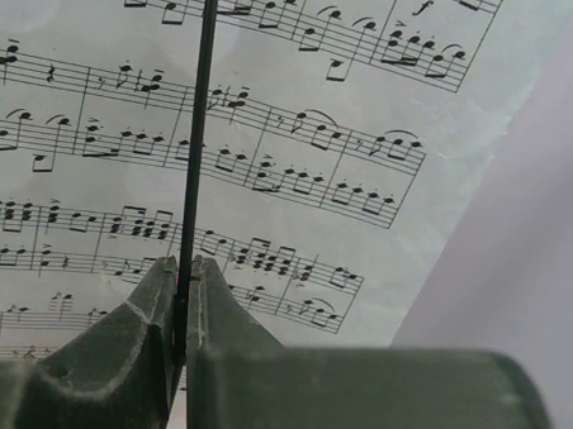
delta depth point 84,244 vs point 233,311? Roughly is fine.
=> ~0.07 m
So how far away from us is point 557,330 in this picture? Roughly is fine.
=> ~0.42 m
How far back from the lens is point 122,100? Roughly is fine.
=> ~0.15 m
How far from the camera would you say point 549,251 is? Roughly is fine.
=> ~0.44 m
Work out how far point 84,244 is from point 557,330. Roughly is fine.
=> ~0.37 m
